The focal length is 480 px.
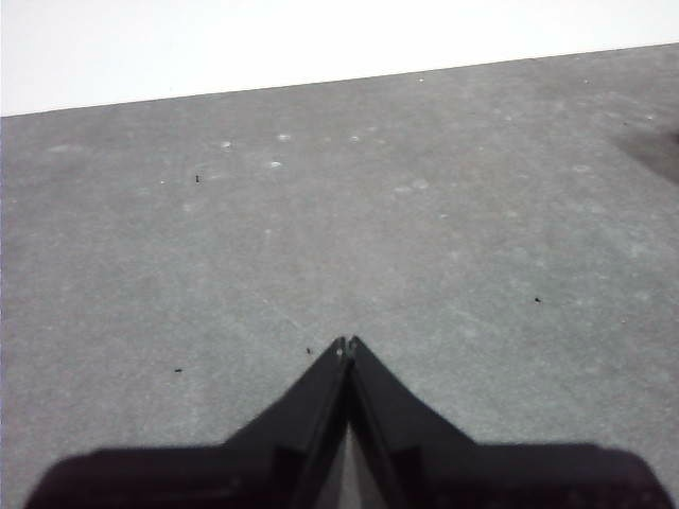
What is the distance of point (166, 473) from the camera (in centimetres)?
5.4

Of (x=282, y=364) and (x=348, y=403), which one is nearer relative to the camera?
(x=348, y=403)

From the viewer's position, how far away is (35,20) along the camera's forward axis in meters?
0.597

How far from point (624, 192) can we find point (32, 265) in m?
0.475

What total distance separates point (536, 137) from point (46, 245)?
473mm

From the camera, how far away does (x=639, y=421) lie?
0.758 ft

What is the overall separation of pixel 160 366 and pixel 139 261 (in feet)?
0.374

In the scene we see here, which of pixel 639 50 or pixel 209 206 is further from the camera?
pixel 639 50

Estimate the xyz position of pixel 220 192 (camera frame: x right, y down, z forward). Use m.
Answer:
(-0.117, -0.058, 0.444)

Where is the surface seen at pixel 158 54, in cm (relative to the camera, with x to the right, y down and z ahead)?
(-25.5, -27.1, 65.3)

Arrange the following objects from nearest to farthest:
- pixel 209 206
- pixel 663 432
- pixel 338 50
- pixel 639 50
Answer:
pixel 663 432 < pixel 209 206 < pixel 338 50 < pixel 639 50

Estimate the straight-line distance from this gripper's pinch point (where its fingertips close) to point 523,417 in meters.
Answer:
0.144

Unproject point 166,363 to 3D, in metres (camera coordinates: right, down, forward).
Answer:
(-0.103, 0.061, 0.274)

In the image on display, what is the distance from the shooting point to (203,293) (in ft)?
1.064

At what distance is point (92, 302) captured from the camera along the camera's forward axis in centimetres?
32.0

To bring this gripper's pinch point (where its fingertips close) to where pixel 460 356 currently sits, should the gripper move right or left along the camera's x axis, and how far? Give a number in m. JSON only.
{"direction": "right", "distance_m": 0.063}

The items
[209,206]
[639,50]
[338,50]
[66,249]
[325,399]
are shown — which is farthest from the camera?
[639,50]

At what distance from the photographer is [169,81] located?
26.64 inches

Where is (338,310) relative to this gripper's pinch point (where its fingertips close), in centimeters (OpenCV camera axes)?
(-0.5, 0.8, 17.1)

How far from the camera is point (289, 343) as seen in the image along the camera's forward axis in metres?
0.282

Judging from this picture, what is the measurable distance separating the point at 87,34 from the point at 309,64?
0.952 ft

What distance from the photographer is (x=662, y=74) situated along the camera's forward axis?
67.2 cm

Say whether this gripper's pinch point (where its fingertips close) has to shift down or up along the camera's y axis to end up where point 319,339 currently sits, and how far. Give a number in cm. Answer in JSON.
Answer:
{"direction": "down", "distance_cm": 2.3}

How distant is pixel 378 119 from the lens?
58.2 centimetres

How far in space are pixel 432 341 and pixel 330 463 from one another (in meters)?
0.185

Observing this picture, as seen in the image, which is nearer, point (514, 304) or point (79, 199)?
point (514, 304)

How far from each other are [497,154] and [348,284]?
0.821 feet
